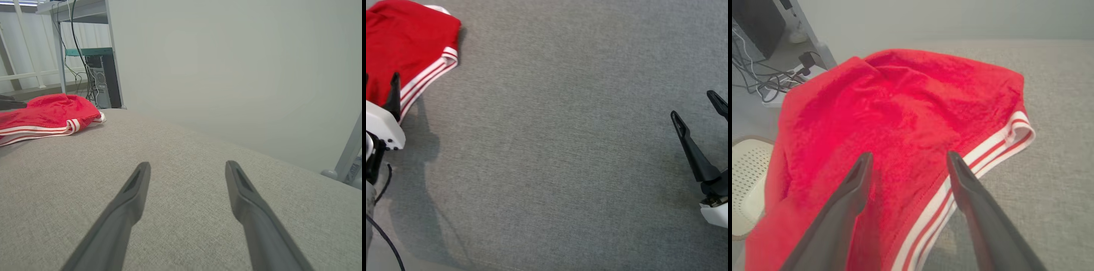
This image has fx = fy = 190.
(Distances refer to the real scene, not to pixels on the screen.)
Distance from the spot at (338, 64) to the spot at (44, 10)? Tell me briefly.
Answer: roughly 1.630 meters
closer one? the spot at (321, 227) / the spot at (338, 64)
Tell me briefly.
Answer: That's the spot at (321, 227).
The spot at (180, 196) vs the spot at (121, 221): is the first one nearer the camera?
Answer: No
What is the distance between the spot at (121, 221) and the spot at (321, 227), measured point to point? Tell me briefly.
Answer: I get 0.200 meters.
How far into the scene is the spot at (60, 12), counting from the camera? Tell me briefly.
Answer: It's about 1.187 meters away.
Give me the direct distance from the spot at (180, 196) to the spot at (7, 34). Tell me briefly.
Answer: About 2.537 meters.
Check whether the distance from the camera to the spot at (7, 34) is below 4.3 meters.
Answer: Yes
